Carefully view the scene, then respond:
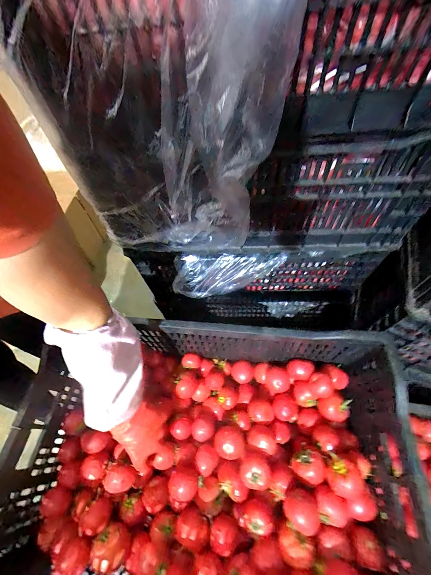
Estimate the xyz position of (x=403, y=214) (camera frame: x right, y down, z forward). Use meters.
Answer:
(0.330, -0.128, 0.409)

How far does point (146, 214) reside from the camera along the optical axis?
378mm

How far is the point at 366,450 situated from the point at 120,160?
607 mm

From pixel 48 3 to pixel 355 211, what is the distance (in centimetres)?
47.0

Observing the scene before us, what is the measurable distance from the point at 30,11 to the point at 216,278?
436 millimetres

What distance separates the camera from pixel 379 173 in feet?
1.14

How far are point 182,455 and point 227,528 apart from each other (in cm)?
13.0

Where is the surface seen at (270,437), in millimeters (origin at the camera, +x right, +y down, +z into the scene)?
(100, 273, 425)

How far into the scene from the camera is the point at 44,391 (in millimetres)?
428

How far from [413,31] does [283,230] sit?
28.4cm

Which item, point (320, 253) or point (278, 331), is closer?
point (278, 331)

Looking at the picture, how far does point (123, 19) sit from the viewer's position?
225 millimetres

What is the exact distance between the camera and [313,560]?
1.115ft

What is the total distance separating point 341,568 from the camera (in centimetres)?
32.4

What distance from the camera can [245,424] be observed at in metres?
0.46

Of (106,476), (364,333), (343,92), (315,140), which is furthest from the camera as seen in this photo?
(106,476)

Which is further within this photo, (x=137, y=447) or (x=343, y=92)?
(x=137, y=447)

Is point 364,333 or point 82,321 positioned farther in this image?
point 364,333

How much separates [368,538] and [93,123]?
0.69 metres

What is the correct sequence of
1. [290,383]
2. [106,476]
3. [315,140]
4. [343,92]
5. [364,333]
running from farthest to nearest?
[290,383]
[106,476]
[364,333]
[315,140]
[343,92]

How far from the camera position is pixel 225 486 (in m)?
0.41

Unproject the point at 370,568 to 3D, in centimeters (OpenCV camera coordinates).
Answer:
(22.6, 40.8, 33.8)

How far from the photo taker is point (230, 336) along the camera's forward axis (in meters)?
0.44
